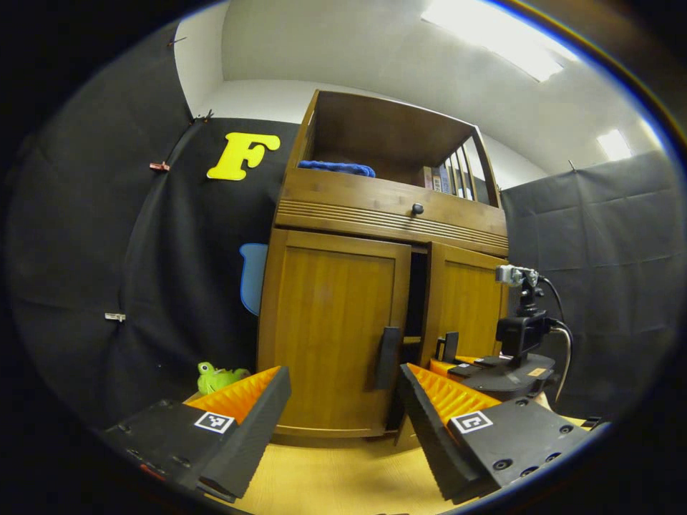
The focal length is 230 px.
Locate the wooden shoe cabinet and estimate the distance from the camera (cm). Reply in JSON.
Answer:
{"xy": [387, 207], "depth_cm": 47.0}

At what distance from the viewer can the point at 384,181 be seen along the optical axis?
485 mm

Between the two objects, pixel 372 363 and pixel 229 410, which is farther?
pixel 372 363

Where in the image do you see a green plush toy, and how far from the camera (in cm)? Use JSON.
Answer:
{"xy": [216, 377], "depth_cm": 42.8}

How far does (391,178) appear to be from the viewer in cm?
92.6

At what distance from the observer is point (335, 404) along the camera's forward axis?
15.34 inches

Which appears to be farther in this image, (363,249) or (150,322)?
(150,322)

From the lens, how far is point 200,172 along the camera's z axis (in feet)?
2.652

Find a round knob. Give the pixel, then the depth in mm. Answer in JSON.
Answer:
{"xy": [417, 209], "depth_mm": 457}

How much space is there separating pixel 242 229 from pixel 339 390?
736 millimetres

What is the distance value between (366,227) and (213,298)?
0.682 meters

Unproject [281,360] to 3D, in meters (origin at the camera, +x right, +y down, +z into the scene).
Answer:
(-0.118, 0.225, 0.387)

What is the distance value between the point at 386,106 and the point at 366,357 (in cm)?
85.8

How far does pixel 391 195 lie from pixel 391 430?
0.628 m

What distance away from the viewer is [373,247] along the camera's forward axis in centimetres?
44.9

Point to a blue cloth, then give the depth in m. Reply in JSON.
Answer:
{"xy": [337, 167], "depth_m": 0.523}

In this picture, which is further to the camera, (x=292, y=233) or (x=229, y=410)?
(x=292, y=233)

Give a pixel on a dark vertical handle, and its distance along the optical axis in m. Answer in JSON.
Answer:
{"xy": [387, 357], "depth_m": 0.381}

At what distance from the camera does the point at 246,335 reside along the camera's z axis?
793 millimetres

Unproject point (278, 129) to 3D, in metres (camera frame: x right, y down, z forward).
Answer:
(-0.336, -0.757, 0.979)

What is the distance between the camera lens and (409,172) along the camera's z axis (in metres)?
0.930

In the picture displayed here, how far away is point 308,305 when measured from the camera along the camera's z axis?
1.365 ft
